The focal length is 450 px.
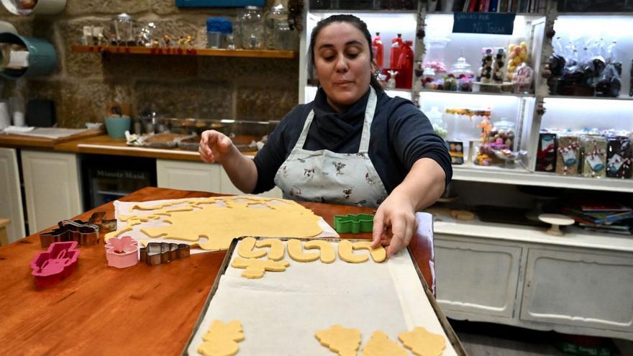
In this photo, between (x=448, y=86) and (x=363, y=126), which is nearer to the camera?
(x=363, y=126)

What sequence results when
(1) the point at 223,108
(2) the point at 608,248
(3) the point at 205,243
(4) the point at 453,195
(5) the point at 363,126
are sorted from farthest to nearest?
(1) the point at 223,108 → (4) the point at 453,195 → (2) the point at 608,248 → (5) the point at 363,126 → (3) the point at 205,243

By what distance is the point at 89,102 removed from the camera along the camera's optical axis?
3324 millimetres

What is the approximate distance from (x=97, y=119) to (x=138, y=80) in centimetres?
46

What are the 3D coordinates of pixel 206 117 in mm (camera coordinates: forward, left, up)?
(3174, 780, 430)

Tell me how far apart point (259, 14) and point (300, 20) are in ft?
1.91

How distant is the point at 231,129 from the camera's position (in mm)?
2914

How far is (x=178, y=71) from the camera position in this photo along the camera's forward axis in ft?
10.3

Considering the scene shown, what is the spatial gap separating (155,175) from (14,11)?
5.19 feet

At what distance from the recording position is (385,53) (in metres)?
2.57

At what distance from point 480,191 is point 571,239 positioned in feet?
1.94

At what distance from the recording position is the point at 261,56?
2656 millimetres

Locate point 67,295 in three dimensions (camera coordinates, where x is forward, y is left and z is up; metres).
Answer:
(0.81, 0.45, -0.21)

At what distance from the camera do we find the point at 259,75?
3031 mm

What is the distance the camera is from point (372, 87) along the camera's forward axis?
5.43 feet

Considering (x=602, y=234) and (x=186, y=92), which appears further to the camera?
(x=186, y=92)

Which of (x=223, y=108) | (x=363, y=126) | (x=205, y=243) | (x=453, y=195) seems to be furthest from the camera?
(x=223, y=108)

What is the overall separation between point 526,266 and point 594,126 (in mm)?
856

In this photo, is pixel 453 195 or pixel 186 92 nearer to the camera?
pixel 453 195

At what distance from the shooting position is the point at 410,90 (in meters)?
2.39

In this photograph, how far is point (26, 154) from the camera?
9.11 feet

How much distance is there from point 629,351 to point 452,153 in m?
1.40

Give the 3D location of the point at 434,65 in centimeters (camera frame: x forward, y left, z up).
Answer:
(246, -65, 62)
